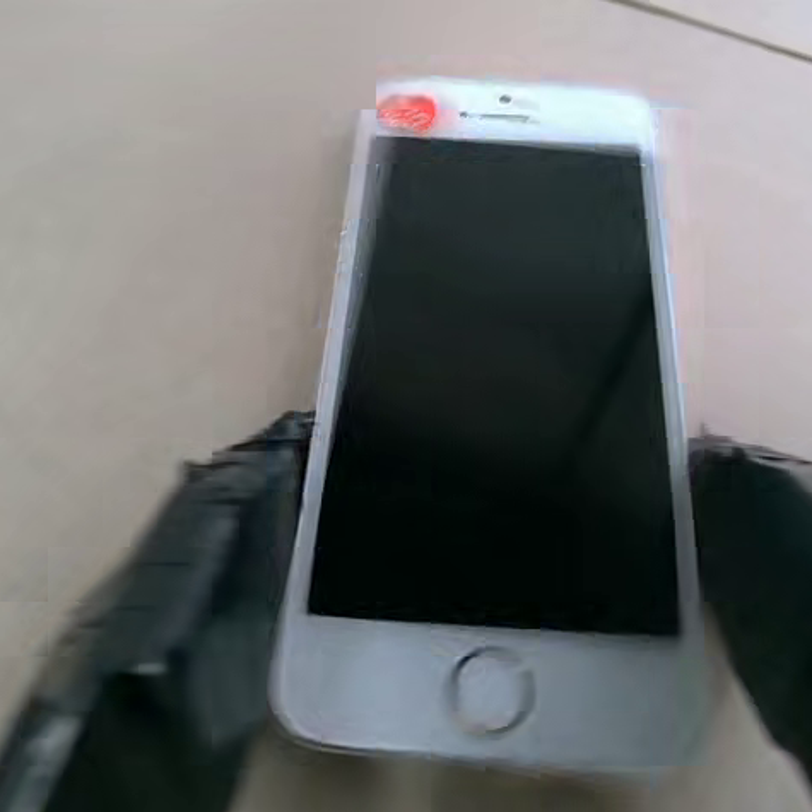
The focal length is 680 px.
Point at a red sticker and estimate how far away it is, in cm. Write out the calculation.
Location: (409, 111)
Endpoints: (378, 112), (436, 112)
Size in pixels = 436 - 378 = 58 px
Physical size: about 1.1 cm
Distance = focal length * physical size / size in pixels = 680 * 1.1 / 58 = 12.9 cm
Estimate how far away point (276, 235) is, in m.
0.12
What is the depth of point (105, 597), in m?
0.06
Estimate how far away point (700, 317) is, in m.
0.12
